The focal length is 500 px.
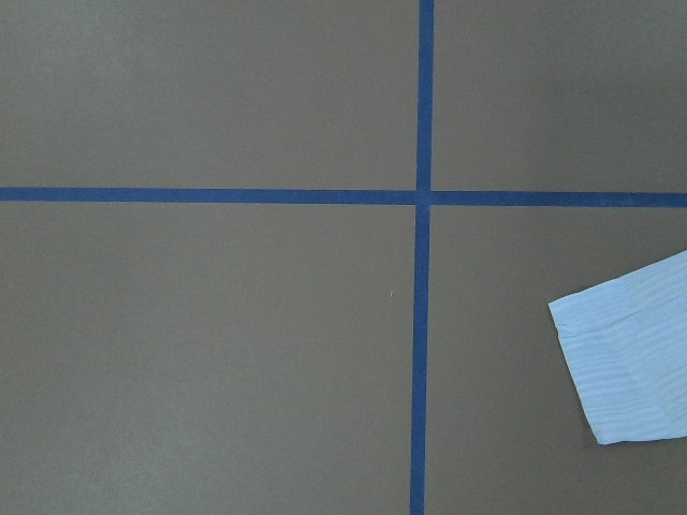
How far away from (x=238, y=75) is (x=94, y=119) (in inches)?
4.30

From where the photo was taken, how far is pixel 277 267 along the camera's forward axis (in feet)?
1.15

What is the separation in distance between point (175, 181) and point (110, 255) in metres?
0.07

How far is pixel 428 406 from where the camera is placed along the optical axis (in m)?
0.35

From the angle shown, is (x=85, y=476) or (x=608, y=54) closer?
(x=608, y=54)

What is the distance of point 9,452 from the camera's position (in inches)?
14.59

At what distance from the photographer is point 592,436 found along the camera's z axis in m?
0.34

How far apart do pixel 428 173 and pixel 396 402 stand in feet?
0.53

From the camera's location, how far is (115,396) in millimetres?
363

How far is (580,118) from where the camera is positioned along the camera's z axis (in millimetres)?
334

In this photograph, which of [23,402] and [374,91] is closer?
[374,91]

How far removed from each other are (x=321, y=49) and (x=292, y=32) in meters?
0.02

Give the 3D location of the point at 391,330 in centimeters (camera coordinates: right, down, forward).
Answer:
(3.3, 4.9, 34.8)

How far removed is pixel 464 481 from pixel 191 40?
363mm

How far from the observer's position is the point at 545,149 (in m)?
0.34

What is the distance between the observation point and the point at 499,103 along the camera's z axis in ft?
1.11

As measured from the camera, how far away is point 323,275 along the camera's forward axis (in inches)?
13.77

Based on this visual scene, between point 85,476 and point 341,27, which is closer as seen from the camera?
point 341,27

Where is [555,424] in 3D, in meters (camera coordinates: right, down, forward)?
(0.145, 0.113, 0.342)

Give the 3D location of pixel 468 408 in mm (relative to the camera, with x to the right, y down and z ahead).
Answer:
(86, 102, 346)

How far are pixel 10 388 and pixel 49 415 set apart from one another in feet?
0.12
